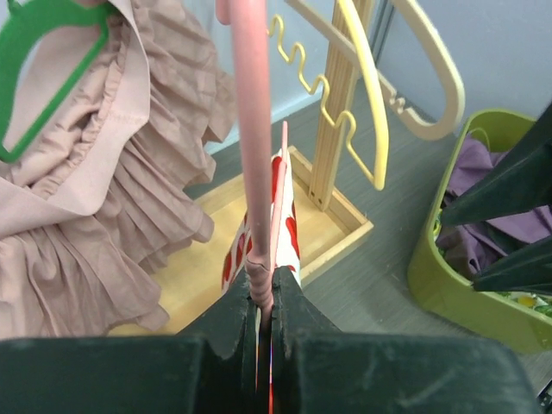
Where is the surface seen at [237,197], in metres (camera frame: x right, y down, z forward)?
(-0.077, -0.018, 0.747)

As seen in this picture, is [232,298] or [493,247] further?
[493,247]

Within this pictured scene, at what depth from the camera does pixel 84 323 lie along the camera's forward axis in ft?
1.120

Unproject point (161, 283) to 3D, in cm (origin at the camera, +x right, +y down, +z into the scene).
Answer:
(-20.0, 13.3, 64.6)

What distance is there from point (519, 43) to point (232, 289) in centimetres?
83.2

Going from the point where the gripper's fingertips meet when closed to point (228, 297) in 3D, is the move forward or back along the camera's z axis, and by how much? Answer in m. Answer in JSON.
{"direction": "back", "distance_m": 0.049}

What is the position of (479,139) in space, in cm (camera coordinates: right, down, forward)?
(39.6, -13.2, 72.9)

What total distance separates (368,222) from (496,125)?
30.9cm

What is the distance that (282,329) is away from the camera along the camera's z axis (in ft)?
0.266

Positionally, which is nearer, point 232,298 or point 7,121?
point 232,298

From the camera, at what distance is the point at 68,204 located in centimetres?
27.3

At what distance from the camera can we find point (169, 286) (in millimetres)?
645

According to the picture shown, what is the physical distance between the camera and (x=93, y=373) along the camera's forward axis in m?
0.031

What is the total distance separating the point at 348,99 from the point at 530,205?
318 mm

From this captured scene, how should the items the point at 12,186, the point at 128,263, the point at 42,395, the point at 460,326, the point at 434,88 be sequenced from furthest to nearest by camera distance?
1. the point at 434,88
2. the point at 460,326
3. the point at 128,263
4. the point at 12,186
5. the point at 42,395

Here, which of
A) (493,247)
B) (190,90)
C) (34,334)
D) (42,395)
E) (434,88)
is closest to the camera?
(42,395)

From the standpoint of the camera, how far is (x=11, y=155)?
257mm

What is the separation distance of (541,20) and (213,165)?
0.634 metres

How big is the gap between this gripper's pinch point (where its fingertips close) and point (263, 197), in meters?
0.068

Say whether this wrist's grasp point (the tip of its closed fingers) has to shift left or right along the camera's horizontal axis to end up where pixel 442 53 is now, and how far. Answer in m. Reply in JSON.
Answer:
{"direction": "right", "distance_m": 0.108}

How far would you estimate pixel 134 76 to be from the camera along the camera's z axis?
325 millimetres

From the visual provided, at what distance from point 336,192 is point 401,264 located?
179mm

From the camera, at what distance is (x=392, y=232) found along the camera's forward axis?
0.730 m

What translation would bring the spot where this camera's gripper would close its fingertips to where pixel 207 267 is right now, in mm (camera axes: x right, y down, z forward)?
(-118, 90, 517)

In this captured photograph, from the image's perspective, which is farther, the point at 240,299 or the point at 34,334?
the point at 34,334

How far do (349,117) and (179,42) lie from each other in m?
0.253

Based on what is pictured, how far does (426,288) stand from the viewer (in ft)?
1.919
